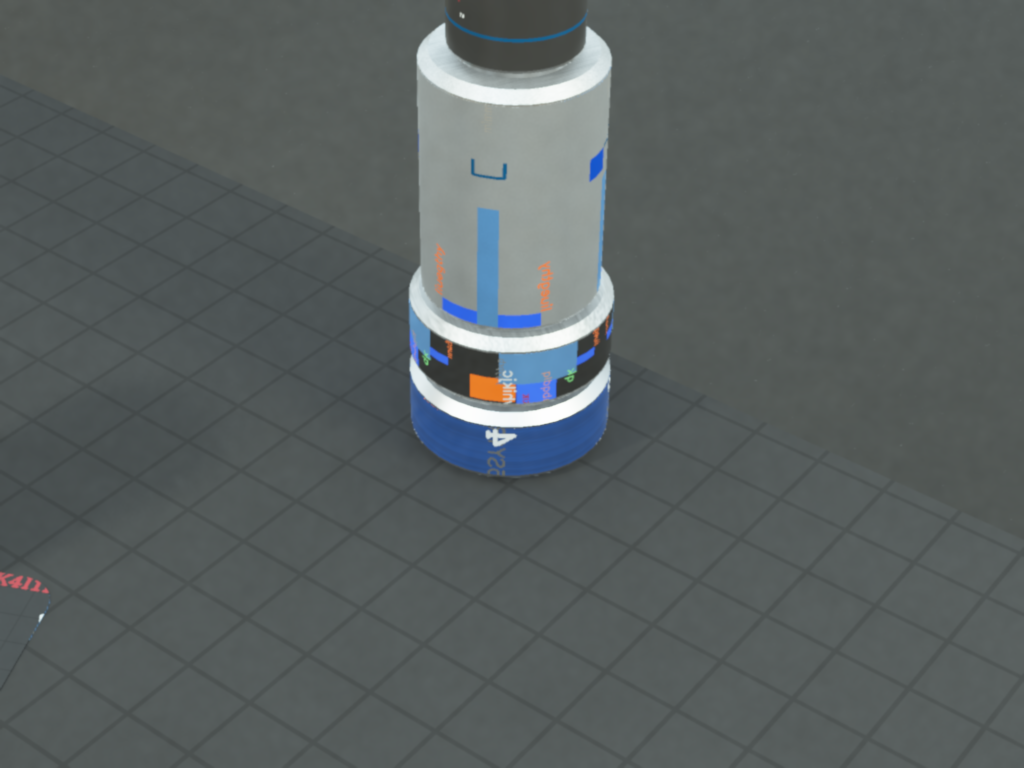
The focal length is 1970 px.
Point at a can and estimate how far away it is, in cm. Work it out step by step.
Location: (512, 187)
Edges: (419, 176), (605, 181)
Size in the image = √((605 - 419)² + (181 - 176)²) = 186 px
Actual size ≈ 7.2 cm
Depth = focal length × actual size / size in the image = 1970 × 7.2 / 186 = 76.3 cm
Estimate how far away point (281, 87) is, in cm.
274.5
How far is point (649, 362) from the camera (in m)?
2.25
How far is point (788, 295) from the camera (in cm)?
236.1
